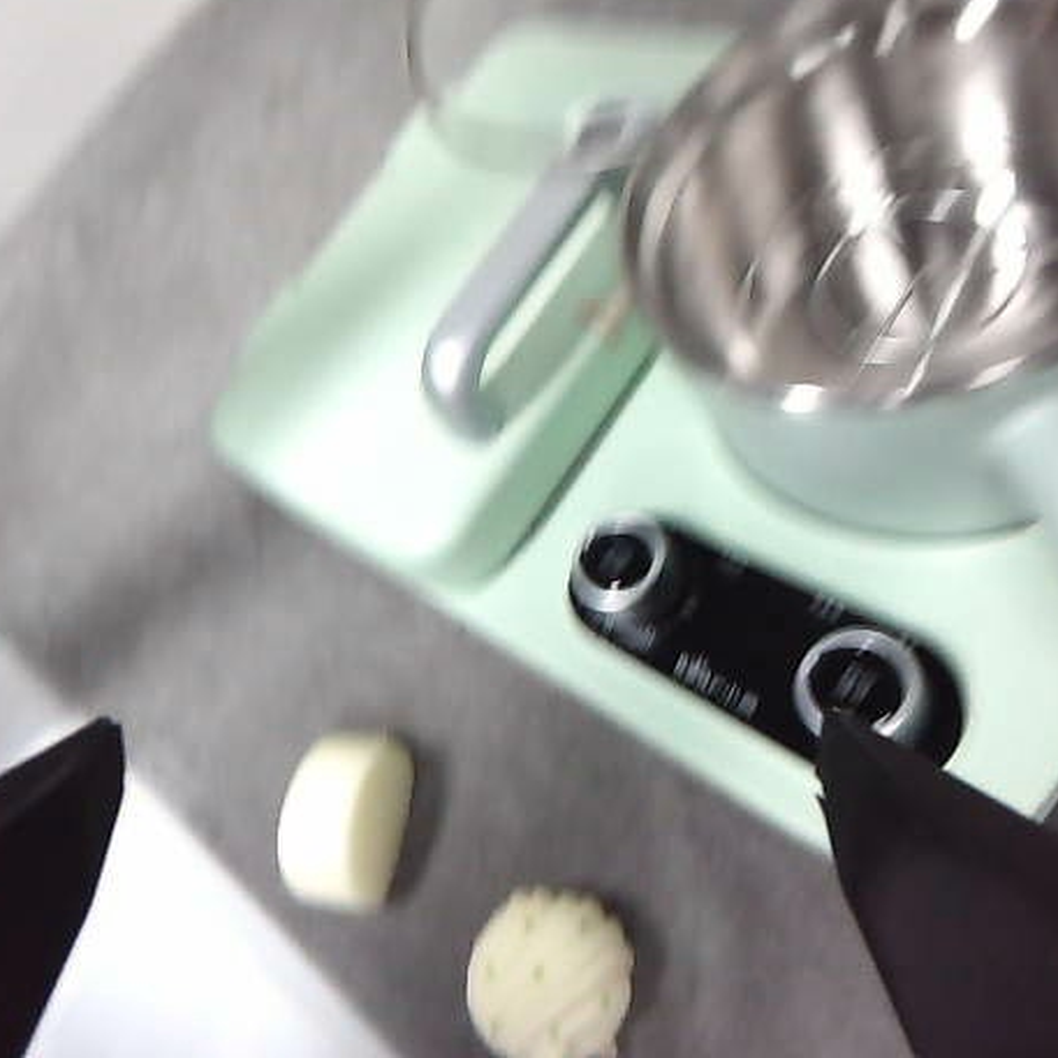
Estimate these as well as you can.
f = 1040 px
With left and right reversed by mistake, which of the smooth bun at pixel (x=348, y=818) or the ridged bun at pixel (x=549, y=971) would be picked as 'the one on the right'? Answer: the smooth bun
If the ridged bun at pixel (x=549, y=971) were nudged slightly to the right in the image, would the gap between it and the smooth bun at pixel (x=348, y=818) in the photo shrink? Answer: no
